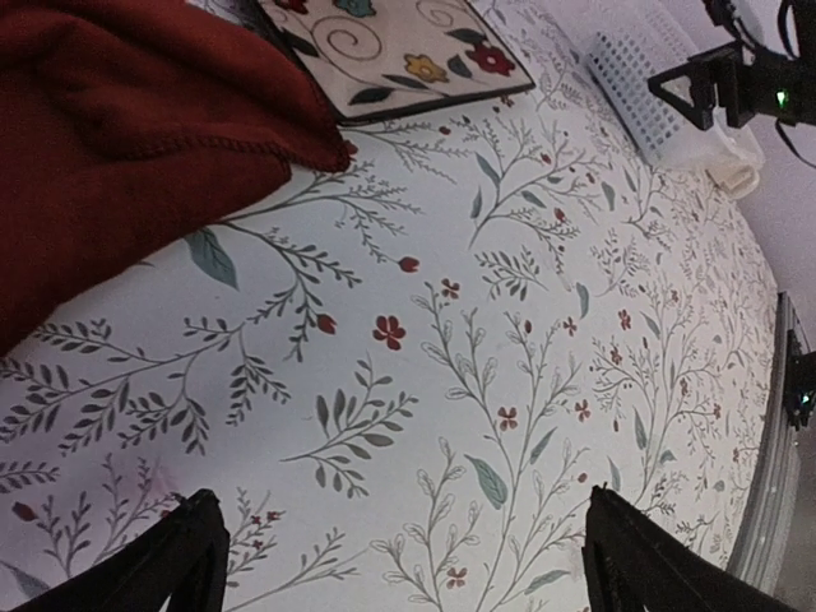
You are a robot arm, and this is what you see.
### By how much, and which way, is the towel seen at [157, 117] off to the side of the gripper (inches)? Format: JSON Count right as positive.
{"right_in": -4.4}

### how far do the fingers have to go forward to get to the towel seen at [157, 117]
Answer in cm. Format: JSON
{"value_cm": 11.7}

